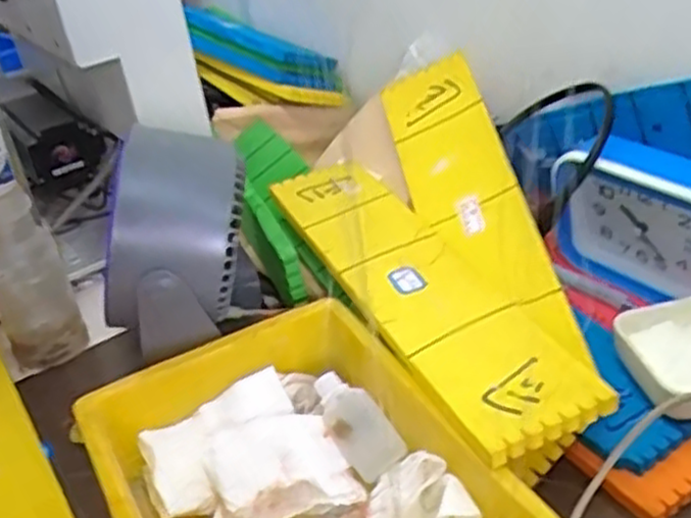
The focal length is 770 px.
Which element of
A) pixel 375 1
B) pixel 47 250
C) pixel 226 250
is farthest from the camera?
pixel 375 1

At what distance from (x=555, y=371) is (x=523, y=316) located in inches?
2.28

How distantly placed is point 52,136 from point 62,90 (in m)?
0.134

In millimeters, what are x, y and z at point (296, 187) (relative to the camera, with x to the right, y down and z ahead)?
(-41, -61, 659)

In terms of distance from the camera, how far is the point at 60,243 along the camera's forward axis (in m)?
0.764

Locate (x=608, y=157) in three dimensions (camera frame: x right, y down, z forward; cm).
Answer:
(19.6, -7.6, 56.5)

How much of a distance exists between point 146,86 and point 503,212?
0.357m

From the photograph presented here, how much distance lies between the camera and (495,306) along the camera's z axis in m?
0.487

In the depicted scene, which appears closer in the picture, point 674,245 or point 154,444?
point 154,444

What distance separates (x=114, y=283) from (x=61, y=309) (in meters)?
0.103

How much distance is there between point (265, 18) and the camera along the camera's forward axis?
41.24 inches

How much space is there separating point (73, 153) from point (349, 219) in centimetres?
33.3

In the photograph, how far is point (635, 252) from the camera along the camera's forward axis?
1.876 feet

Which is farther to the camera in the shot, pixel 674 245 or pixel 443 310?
pixel 674 245

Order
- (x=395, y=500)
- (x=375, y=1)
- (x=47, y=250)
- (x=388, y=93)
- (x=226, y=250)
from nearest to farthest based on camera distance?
1. (x=395, y=500)
2. (x=226, y=250)
3. (x=47, y=250)
4. (x=388, y=93)
5. (x=375, y=1)

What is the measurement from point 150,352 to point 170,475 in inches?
3.63

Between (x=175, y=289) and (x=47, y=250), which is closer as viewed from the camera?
(x=175, y=289)

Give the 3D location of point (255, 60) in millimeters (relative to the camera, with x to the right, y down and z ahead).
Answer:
(-111, -246, 963)

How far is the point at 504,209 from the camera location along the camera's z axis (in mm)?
569

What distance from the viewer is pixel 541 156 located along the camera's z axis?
0.643 m

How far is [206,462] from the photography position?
1.546ft

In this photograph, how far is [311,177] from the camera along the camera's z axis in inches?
26.42

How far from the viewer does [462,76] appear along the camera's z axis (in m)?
0.669
